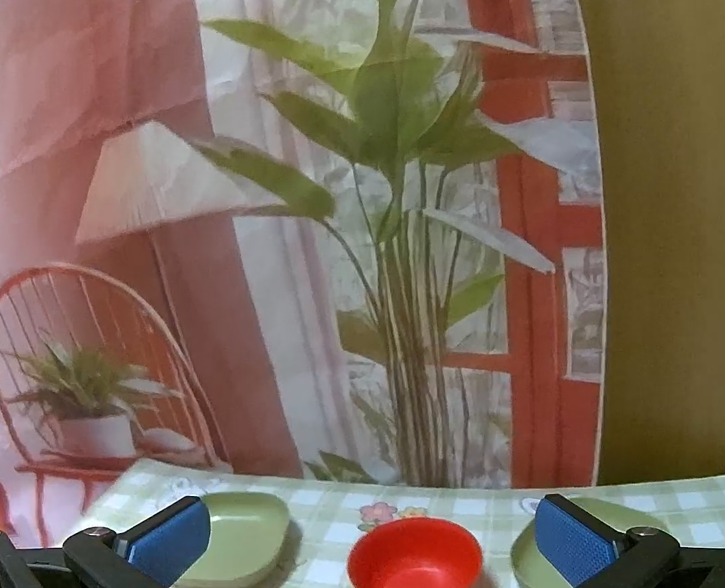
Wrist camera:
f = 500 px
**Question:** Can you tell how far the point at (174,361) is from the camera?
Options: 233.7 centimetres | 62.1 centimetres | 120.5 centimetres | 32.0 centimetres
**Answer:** 62.1 centimetres

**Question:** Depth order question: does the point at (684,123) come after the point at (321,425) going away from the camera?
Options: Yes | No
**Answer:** No

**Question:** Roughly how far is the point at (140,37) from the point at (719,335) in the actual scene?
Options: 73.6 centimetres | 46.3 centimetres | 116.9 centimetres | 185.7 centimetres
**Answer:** 73.6 centimetres

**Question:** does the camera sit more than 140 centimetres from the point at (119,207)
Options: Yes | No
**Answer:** No

